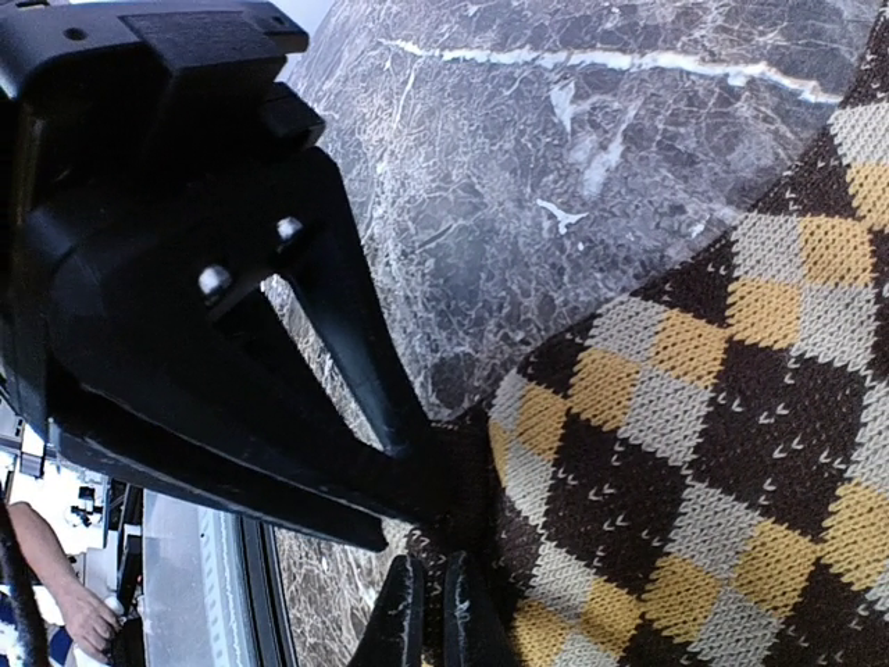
<question>Where is the brown checked sock at (695,417) relative to my fingertips, in my own frame, in cm?</question>
<answer>right 4.0 centimetres, up 4.7 centimetres, back 0.9 centimetres</answer>
